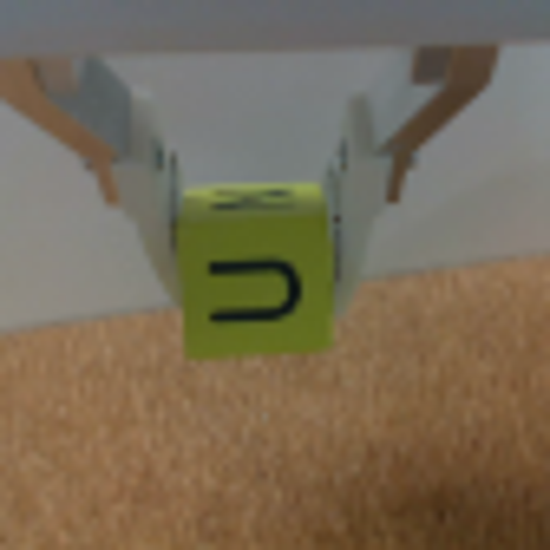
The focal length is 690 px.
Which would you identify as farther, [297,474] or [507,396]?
[507,396]

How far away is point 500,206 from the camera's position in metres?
0.380

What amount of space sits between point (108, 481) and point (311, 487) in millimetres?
89

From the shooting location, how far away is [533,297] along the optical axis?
1.242 ft

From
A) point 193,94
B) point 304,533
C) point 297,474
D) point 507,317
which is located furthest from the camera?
point 507,317

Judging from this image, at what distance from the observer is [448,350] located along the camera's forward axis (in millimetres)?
352

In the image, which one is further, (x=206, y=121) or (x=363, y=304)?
(x=363, y=304)

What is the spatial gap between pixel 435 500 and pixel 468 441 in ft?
0.115

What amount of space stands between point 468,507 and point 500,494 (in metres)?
0.016

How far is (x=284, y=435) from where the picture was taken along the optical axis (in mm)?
316

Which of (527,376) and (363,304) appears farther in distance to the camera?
(363,304)

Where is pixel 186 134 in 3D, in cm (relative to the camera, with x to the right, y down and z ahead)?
(-4.6, -6.9, 33.3)

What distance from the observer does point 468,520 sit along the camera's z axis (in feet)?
0.918

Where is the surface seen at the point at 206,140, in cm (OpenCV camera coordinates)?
(-3.7, -6.6, 33.6)

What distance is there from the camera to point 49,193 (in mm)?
339

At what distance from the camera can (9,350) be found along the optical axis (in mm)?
366

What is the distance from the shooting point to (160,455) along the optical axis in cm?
31.1

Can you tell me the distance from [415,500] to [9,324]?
231 millimetres

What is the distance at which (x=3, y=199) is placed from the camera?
33.7cm

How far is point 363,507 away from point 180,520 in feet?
0.249

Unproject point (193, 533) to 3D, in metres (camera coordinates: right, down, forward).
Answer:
(-0.036, 0.105, 0.281)

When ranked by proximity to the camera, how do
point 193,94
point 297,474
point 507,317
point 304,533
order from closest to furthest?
point 304,533 < point 297,474 < point 193,94 < point 507,317

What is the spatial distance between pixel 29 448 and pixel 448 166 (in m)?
0.248
